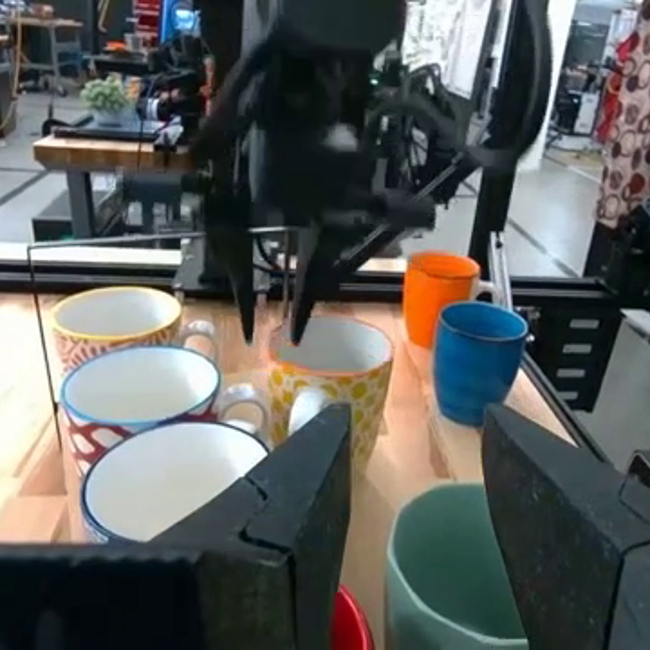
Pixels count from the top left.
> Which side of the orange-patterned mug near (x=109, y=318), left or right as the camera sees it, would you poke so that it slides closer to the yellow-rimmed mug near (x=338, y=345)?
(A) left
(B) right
A
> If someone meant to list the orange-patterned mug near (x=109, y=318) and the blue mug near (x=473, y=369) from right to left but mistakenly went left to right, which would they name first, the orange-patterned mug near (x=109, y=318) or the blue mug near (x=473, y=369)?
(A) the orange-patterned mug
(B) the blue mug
A
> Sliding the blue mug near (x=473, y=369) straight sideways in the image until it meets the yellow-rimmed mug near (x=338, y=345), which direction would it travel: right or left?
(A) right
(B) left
B
